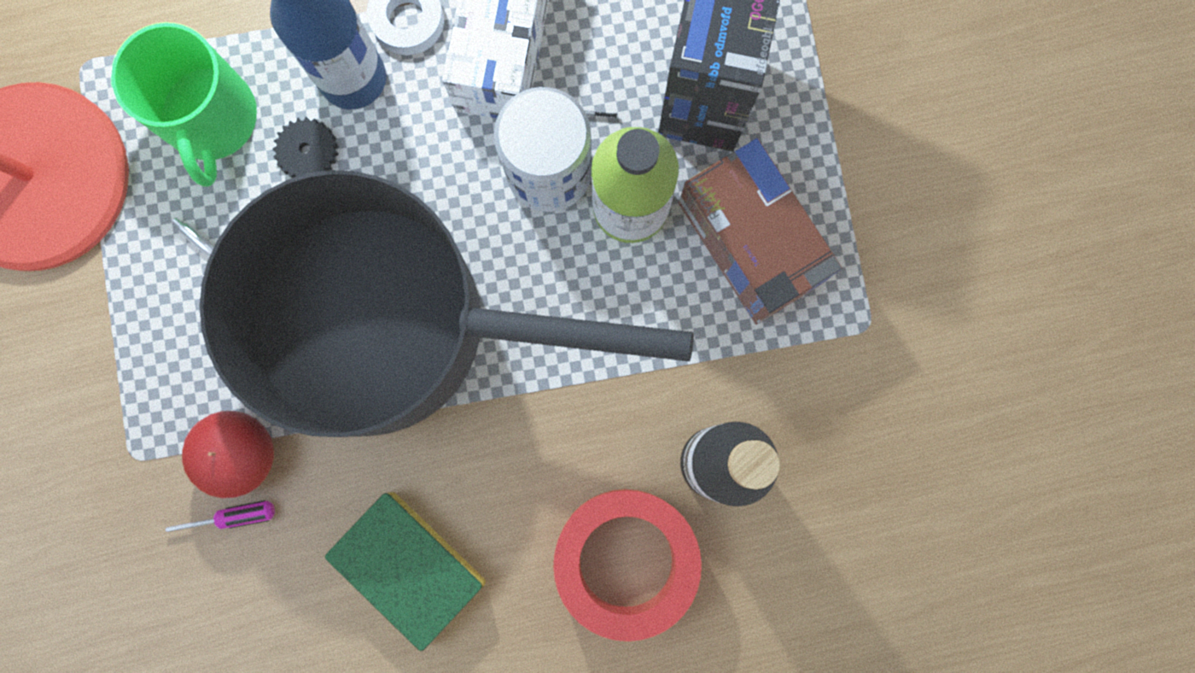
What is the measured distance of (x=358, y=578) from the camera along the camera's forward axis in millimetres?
865

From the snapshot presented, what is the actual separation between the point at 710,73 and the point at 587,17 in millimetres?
221

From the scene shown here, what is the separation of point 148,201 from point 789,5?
1.897 ft

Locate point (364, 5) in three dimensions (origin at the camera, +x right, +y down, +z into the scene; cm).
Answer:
(-20.4, -28.9, 95.3)

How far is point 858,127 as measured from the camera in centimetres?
94.0

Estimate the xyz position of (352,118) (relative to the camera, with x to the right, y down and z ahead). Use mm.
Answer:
(-211, -188, 941)

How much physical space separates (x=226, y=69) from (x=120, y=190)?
0.486ft

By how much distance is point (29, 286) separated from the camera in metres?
0.926

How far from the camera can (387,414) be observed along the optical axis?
90.8cm

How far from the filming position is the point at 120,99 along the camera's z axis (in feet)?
2.763

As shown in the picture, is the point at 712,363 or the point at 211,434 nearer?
the point at 211,434

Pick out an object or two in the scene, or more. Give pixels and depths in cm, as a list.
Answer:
- plug [194,237]: 91.8 cm
- box [757,231]: 85.2 cm

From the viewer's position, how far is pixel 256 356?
906mm

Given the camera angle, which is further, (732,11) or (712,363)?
(712,363)

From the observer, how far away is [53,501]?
90.6cm

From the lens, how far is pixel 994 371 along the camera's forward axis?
36.09 inches

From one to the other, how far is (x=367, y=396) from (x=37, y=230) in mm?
309

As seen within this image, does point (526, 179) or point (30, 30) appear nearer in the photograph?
point (526, 179)
